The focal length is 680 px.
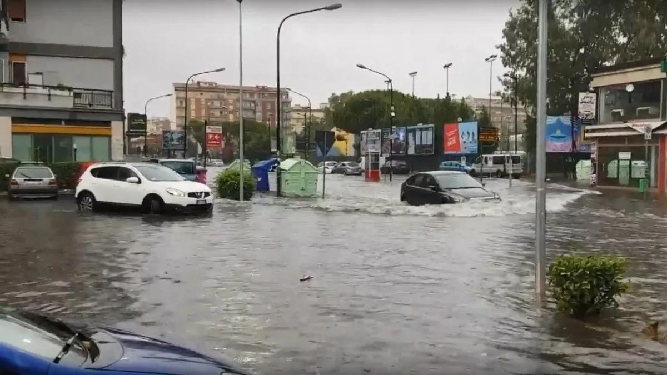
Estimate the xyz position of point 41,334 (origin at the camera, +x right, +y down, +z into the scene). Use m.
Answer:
(-1.62, 0.82, 3.77)

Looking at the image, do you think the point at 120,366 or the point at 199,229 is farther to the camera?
the point at 199,229

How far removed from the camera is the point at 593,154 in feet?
138

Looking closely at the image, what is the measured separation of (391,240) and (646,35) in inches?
1775

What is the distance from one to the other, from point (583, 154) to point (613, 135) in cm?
2157

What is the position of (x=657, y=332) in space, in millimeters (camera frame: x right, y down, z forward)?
(3319, 1485, 6930)

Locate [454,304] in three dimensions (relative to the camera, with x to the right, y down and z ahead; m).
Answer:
(1.47, 1.42, 8.25)

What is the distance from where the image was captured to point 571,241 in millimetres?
14109

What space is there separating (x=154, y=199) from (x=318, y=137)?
11.0 meters

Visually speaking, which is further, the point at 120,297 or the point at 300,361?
the point at 120,297

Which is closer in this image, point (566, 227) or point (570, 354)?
point (570, 354)

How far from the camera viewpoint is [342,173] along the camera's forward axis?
67.8 meters

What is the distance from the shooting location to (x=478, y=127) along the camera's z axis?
64875 mm

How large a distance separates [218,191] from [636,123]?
23.6 metres

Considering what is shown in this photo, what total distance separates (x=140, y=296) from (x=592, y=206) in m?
19.6

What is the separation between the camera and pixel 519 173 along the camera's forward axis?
2212 inches

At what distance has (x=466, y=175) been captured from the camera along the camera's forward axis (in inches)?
872

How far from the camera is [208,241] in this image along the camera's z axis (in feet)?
45.5

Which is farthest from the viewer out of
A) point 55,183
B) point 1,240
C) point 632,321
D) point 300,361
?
point 55,183

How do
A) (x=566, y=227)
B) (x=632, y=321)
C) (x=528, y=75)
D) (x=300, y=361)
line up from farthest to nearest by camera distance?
(x=528, y=75) → (x=566, y=227) → (x=632, y=321) → (x=300, y=361)

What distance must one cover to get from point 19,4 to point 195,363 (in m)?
36.6

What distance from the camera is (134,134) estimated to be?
48.8 m

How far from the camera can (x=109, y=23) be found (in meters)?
36.9
